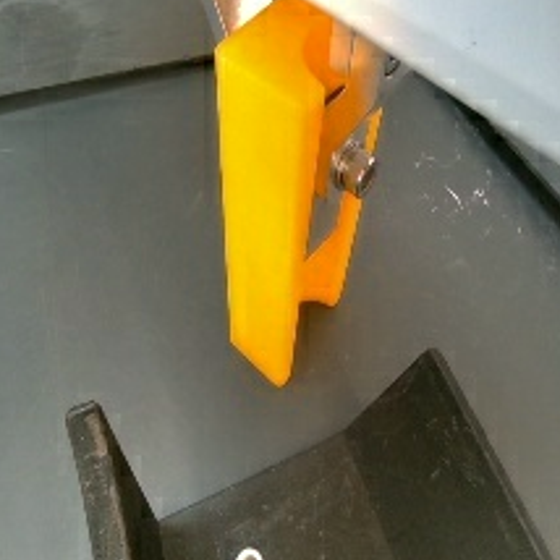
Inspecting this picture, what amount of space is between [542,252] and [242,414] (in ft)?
0.55

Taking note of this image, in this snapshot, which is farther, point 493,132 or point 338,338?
point 493,132

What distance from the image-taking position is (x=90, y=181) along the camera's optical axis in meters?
0.22

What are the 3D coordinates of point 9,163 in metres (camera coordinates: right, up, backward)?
(-0.153, 0.049, -0.222)

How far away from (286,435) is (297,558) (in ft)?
0.12

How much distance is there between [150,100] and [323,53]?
182 mm

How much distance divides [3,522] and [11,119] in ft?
0.61

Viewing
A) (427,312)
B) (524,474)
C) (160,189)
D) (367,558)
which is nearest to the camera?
(367,558)

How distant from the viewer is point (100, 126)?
0.24 meters

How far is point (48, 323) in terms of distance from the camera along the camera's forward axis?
6.91 inches

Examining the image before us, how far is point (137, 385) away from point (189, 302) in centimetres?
3.7

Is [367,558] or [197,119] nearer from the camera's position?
[367,558]

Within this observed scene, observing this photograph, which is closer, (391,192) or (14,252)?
(14,252)

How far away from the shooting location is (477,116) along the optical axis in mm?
262

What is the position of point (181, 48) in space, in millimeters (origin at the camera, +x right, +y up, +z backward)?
(-64, 113, -264)

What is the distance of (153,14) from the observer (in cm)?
25.7

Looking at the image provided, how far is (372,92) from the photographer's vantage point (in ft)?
0.36

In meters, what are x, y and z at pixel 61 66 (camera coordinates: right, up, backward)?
(-0.134, 0.098, -0.244)

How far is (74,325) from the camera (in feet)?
0.58

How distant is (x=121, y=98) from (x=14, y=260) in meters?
0.11

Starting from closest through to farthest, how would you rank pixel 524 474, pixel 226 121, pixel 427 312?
1. pixel 226 121
2. pixel 524 474
3. pixel 427 312

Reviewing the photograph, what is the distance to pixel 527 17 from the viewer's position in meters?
0.06

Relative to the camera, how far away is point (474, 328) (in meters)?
0.19
